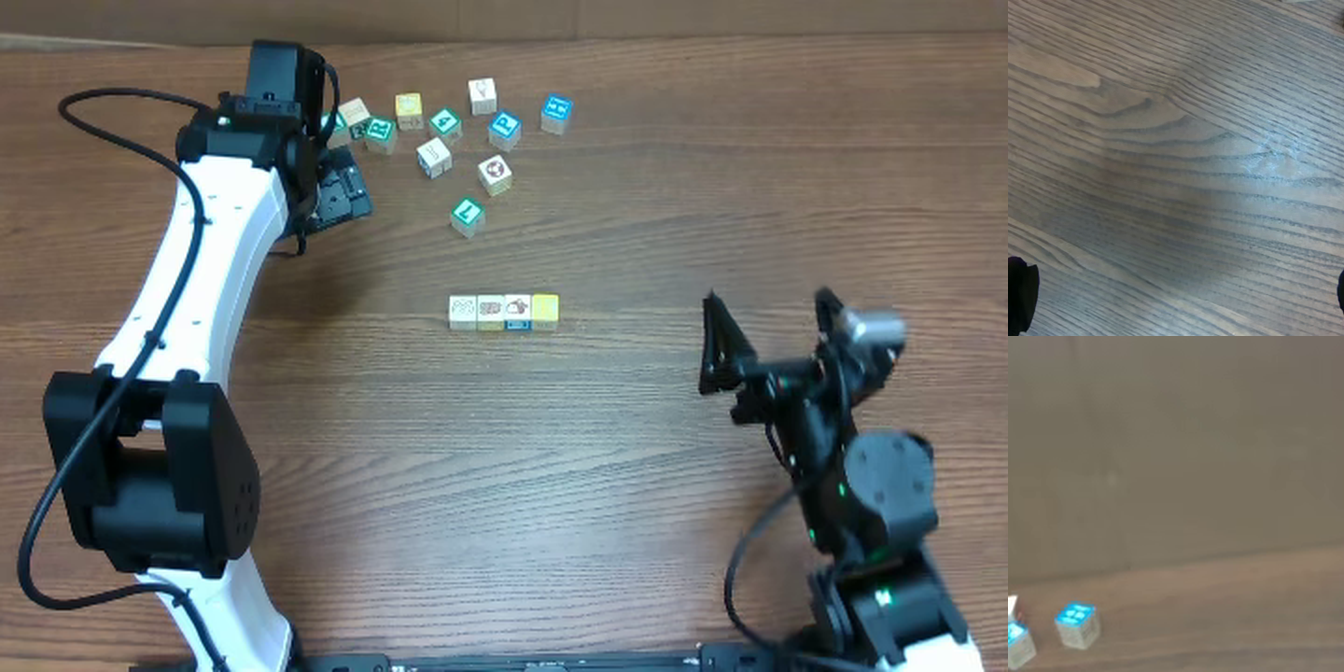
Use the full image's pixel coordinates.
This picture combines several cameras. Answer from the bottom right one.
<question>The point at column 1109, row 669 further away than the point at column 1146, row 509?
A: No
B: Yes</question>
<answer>A: No</answer>
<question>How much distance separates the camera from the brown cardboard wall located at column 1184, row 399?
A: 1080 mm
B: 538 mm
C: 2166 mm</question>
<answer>B: 538 mm</answer>
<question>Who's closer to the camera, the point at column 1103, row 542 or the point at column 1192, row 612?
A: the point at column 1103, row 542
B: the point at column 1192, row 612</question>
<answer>B: the point at column 1192, row 612</answer>
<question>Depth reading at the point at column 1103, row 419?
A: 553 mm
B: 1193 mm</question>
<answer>A: 553 mm</answer>
